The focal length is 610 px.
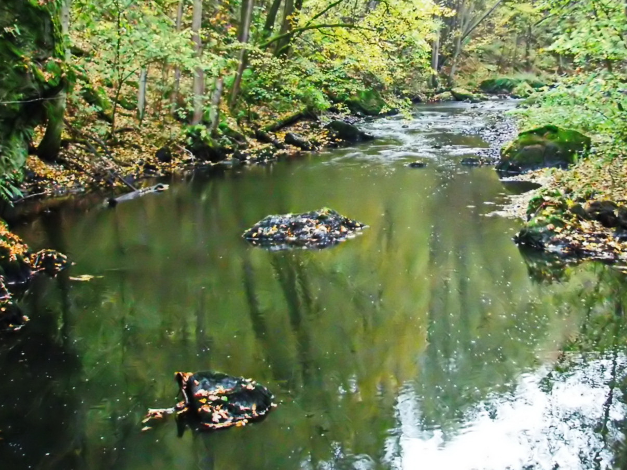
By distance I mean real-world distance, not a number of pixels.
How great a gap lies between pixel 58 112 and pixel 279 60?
9940 mm

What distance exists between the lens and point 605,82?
11.6 m

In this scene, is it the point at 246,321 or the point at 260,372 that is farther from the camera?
the point at 246,321

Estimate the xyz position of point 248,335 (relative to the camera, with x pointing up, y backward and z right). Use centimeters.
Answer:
(-125, -778, -81)

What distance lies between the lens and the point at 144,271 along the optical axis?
10.3m

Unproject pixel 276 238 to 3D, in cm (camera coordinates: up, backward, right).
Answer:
(-6, -1198, -71)

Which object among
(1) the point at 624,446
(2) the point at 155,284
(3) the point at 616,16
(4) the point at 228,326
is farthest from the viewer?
(3) the point at 616,16

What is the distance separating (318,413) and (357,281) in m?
3.93

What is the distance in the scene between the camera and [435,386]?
643cm

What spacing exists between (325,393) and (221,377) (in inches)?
41.7

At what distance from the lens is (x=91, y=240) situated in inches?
476

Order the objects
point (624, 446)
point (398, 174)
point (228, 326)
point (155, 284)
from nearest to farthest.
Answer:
point (624, 446) → point (228, 326) → point (155, 284) → point (398, 174)

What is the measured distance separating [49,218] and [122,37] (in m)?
5.97

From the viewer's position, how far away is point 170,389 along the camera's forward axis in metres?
6.42

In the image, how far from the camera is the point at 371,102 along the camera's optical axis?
109 feet

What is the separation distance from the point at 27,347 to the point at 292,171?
500 inches

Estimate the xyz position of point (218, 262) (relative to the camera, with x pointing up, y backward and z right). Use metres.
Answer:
(-0.48, -10.67, -1.61)

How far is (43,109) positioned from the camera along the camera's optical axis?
11.8 metres

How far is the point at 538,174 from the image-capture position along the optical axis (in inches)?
687

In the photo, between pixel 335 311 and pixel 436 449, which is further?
pixel 335 311

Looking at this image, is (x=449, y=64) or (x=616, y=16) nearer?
(x=616, y=16)

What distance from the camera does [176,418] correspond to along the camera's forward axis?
5.86 meters

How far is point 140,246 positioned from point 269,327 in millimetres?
4685
